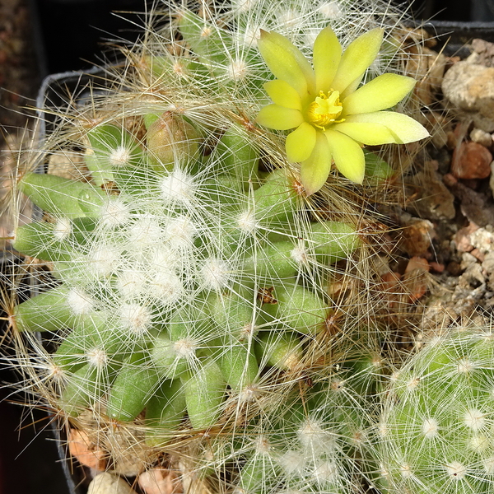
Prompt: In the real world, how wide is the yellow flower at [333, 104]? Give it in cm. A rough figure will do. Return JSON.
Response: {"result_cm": 2}

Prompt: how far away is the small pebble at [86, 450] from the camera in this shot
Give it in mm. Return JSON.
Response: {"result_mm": 154}

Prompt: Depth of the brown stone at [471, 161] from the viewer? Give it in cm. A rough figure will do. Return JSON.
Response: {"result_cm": 16}

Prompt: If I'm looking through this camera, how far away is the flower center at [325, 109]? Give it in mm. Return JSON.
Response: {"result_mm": 128}

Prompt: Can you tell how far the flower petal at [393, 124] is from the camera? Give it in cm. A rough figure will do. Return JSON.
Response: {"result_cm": 13}

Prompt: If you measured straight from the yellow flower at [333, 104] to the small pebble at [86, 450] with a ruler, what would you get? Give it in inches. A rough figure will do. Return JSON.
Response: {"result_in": 3}

